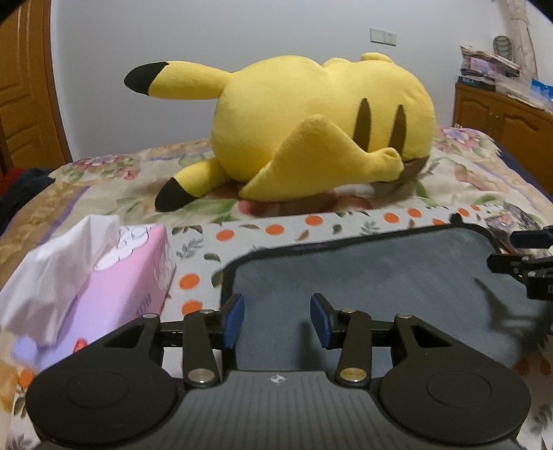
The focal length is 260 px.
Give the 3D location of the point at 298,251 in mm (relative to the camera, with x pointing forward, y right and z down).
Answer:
(249, 18, 11)

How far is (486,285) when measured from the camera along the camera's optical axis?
0.185 metres

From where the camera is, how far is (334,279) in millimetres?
213

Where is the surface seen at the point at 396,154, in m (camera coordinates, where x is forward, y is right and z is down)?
(0.321, 0.166, -0.121)

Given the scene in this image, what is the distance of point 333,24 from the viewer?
39.64 inches

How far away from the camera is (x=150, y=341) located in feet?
0.244

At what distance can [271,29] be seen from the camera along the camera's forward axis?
1.011 meters

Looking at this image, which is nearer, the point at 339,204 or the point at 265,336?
the point at 265,336

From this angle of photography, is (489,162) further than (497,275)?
Yes

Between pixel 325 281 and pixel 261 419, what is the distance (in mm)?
173

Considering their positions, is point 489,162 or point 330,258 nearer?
point 330,258

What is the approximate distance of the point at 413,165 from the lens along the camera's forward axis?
0.369m

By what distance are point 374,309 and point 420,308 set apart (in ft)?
0.129

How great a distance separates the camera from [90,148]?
4.036 feet

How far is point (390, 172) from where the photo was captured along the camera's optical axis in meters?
0.334

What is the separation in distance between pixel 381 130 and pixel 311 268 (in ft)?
0.837

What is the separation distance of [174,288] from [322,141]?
216 millimetres
